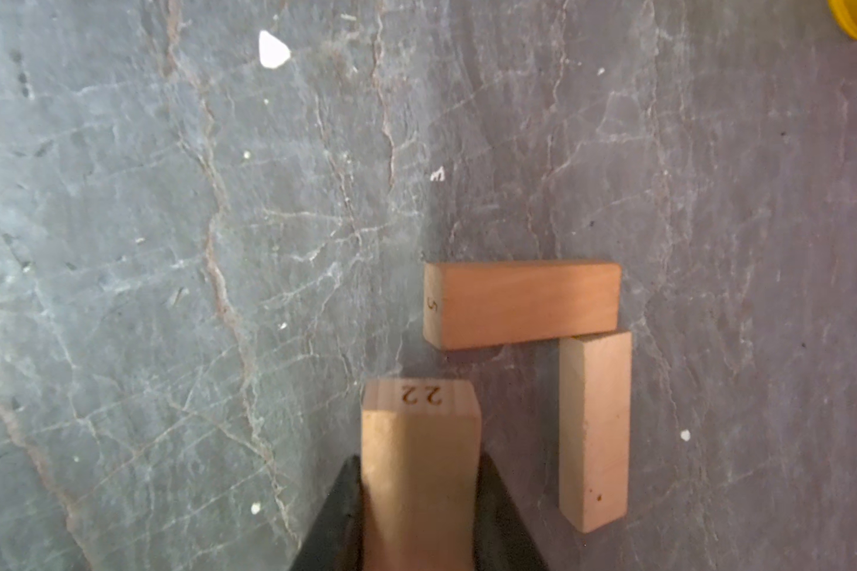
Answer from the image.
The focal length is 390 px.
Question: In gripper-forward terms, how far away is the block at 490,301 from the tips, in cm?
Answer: 4.9 centimetres.

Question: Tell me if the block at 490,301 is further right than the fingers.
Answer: Yes.

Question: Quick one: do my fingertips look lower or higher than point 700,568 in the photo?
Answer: Higher.

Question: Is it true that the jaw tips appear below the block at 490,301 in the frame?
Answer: Yes.

